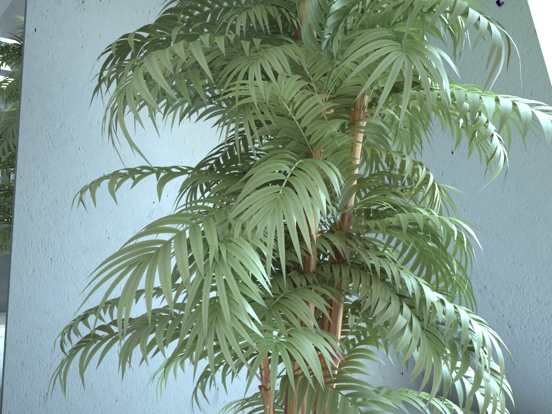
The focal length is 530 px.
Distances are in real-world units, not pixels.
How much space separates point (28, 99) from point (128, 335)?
0.90 metres

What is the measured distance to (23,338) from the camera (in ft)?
5.73

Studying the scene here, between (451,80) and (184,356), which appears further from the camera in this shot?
(451,80)

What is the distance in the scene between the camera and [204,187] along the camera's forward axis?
2.14m

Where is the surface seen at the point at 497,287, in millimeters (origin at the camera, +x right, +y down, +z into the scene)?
(906, 331, 2193)

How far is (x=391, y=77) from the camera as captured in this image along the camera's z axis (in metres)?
0.68

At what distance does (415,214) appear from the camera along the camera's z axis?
37.4 inches

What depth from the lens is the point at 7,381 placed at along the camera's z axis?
172cm

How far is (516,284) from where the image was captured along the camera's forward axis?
83.0 inches

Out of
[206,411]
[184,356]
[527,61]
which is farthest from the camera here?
[206,411]

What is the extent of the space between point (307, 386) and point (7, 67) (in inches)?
56.4

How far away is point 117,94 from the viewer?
2.35ft

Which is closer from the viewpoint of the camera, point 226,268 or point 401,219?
point 226,268

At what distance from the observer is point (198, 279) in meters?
0.71

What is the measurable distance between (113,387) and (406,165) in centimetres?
140

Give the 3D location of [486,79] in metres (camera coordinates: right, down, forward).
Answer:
(0.67, -0.40, 1.69)

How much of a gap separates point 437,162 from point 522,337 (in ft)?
2.84

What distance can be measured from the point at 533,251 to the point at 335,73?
4.28ft

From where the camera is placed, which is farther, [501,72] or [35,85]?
[35,85]

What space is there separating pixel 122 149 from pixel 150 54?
1217 millimetres

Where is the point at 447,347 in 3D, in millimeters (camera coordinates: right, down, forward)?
(415, 341, 1295)

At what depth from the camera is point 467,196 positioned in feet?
6.63

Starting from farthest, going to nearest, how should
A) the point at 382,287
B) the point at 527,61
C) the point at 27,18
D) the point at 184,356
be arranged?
the point at 27,18, the point at 527,61, the point at 382,287, the point at 184,356
